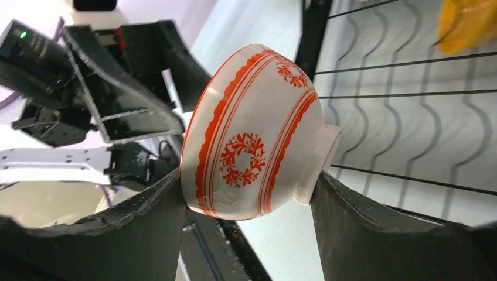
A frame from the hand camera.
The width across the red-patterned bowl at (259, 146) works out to 2.6 inches.
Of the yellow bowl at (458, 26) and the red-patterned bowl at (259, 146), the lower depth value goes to the red-patterned bowl.
